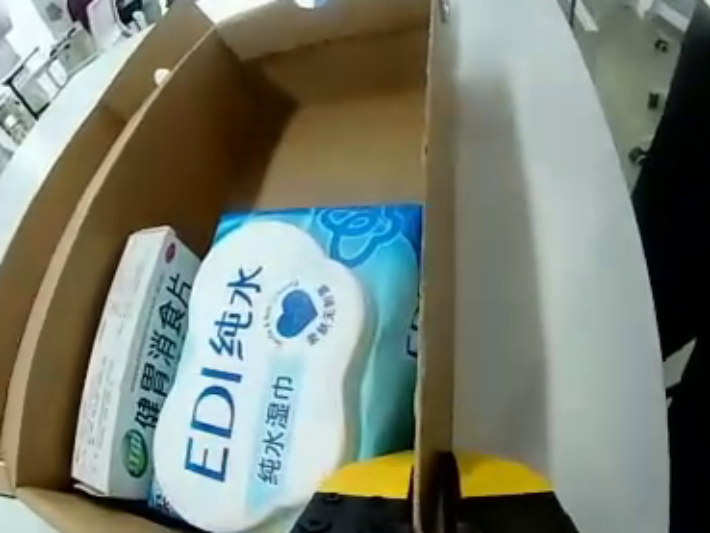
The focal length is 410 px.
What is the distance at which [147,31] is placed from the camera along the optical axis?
0.73 m

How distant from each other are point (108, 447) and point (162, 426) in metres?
0.03

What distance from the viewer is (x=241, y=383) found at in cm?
12.4

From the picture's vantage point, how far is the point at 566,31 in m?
0.27

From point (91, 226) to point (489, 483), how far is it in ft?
0.61

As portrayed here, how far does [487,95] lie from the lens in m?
0.25

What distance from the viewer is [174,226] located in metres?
0.21

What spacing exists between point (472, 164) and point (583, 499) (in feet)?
0.60

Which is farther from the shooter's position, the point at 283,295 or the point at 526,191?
the point at 526,191

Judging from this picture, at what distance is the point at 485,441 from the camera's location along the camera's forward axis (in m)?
0.15

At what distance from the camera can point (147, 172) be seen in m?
0.19

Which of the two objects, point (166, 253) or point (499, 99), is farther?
point (499, 99)

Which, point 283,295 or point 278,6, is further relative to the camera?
point 278,6

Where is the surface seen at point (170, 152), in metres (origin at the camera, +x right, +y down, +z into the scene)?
(-0.107, -0.063, 0.209)

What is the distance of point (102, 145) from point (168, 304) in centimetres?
23.9

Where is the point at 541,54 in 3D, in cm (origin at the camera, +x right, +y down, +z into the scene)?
(13.6, -16.6, 26.0)

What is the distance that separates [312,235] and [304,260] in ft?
0.06

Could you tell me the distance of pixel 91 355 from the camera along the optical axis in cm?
15.3

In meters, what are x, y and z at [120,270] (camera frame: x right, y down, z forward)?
(-0.110, 0.001, 0.167)

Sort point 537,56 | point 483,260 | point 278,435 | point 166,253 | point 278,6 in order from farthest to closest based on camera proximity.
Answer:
point 537,56 > point 278,6 > point 483,260 > point 166,253 > point 278,435

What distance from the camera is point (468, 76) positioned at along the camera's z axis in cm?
26.7

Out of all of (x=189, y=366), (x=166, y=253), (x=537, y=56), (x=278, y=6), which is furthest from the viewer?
(x=537, y=56)

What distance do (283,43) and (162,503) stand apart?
267 millimetres
